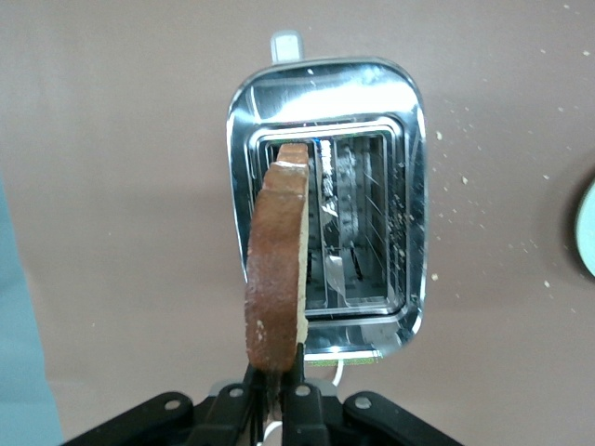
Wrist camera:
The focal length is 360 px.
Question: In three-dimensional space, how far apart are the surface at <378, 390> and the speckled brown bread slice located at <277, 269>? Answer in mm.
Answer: 490 millimetres

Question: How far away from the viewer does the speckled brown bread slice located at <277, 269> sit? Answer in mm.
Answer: 118 millimetres

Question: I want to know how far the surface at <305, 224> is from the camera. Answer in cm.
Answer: 14.4 centimetres

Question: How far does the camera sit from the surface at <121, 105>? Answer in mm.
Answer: 438 millimetres

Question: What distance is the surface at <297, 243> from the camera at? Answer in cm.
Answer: 12.0 centimetres

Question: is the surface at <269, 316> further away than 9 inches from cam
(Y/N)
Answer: N

